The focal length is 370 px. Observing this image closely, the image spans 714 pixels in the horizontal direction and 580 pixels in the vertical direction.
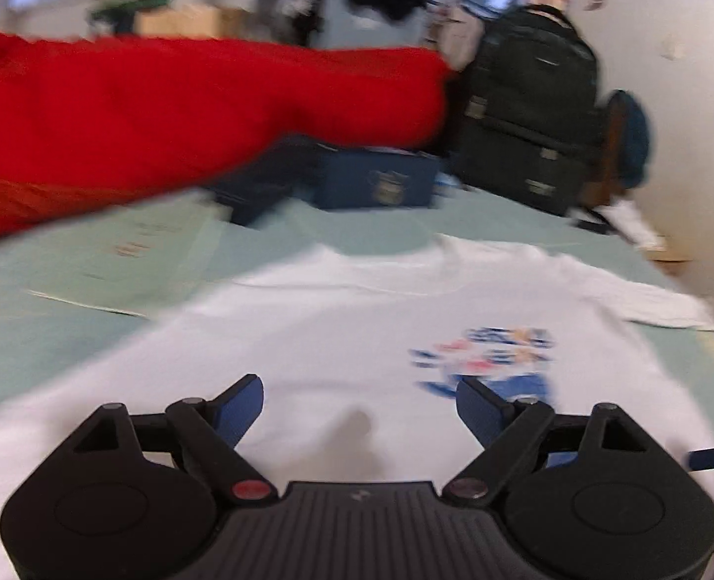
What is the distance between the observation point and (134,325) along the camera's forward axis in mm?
270

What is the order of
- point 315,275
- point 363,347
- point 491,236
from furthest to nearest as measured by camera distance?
point 491,236
point 315,275
point 363,347

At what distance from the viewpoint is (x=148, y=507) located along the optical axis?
0.050 m

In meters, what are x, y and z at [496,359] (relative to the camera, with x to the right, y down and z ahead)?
(0.119, 0.059, 0.298)

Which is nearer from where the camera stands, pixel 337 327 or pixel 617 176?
pixel 337 327

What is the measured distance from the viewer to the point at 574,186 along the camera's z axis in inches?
26.21

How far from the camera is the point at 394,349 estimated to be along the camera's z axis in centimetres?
29.1

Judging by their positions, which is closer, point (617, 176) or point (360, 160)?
point (360, 160)

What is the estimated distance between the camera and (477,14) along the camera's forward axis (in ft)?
5.057

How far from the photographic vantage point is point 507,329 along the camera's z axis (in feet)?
1.100

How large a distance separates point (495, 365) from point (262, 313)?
199 mm

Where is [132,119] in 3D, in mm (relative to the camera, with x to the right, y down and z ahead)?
(-311, -237, 404)

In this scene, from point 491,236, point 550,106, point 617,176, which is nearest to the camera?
point 491,236

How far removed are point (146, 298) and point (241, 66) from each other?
41.5cm

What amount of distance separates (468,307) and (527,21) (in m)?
0.652

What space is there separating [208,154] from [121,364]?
1.092 ft

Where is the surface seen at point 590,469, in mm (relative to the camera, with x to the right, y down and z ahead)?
(48, 37, 58)

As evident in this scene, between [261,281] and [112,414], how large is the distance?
0.839 feet

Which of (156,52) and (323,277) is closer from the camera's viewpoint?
(323,277)

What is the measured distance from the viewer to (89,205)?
14.32 inches

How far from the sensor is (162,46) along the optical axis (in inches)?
19.47

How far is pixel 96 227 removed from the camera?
1.234ft

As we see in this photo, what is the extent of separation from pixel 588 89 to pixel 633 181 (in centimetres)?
82.0
